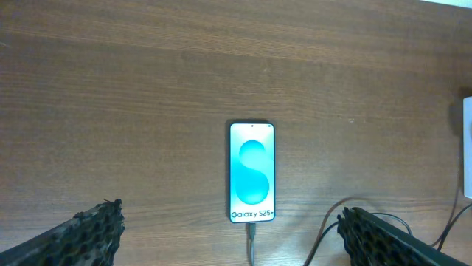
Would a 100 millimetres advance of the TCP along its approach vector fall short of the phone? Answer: yes
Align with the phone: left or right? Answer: right
